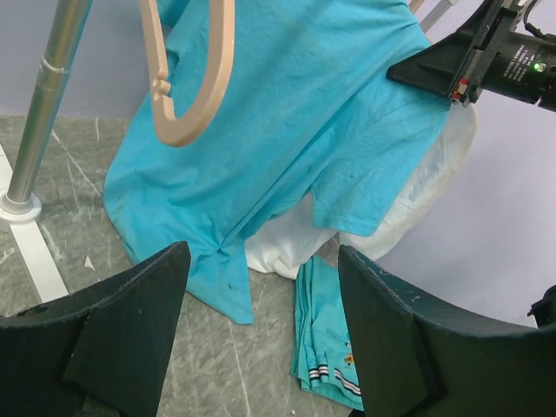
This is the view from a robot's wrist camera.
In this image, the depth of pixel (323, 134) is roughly 0.48 meters.
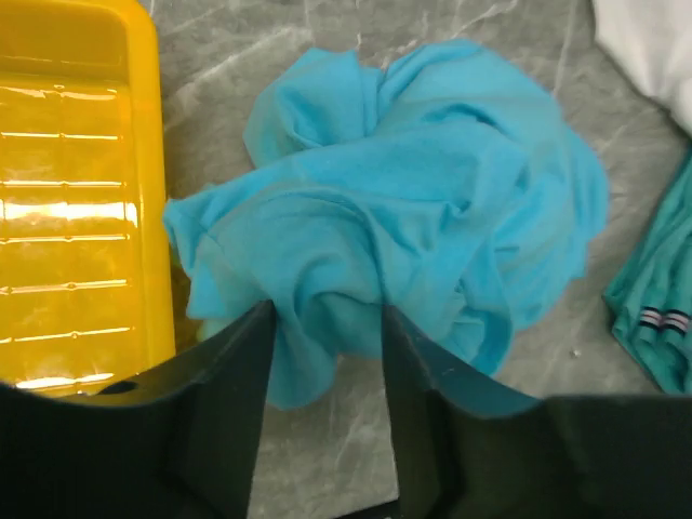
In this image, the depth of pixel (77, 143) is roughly 0.22 meters.
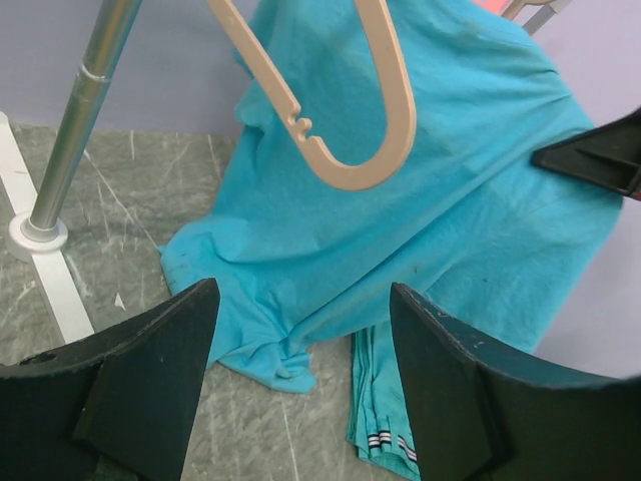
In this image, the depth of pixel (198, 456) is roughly 0.44 meters.
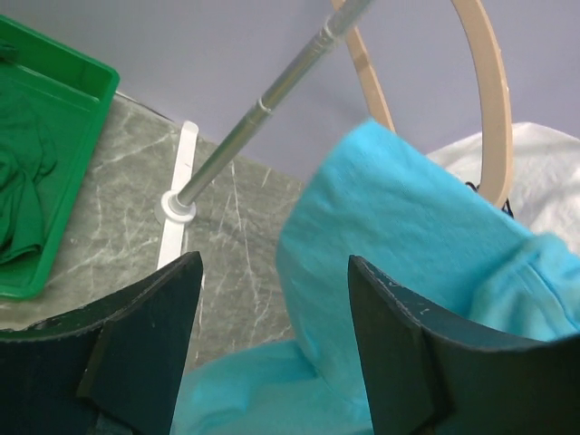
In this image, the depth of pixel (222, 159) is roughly 0.44 meters.
